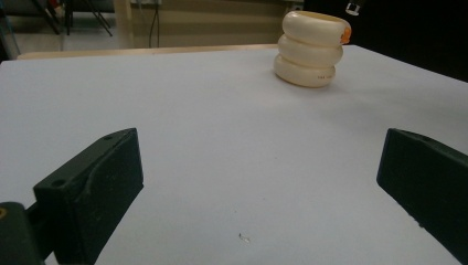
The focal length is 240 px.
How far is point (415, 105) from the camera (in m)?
0.382
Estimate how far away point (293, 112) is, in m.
0.308
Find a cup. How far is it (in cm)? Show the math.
Location: (310, 52)
Endpoints: (278, 42), (341, 56)
Size in pixels = sqrt((341 - 278)^2 + (56 - 42)^2) = 65 px
Real size: about 9.8 cm
Depth = focal length * real size / size in pixels = 240 * 9.8 / 65 = 36.2 cm
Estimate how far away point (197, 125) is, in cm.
25.4
